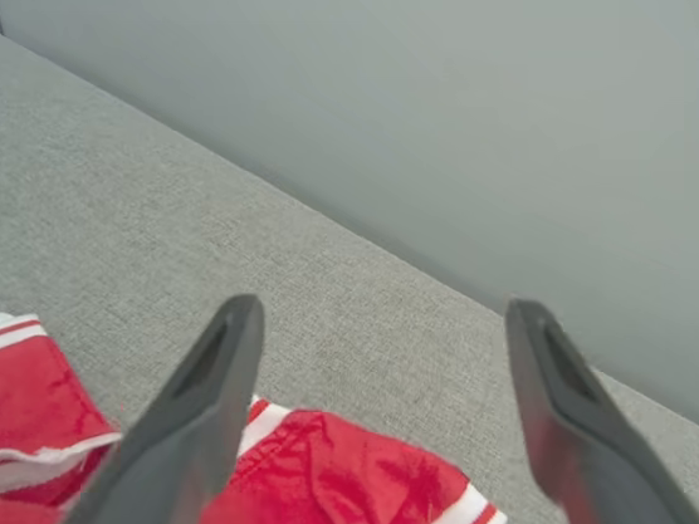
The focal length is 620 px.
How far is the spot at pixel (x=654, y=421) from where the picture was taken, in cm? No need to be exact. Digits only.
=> 28
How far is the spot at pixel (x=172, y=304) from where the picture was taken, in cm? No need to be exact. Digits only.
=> 25
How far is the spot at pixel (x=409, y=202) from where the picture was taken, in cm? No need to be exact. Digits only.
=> 51
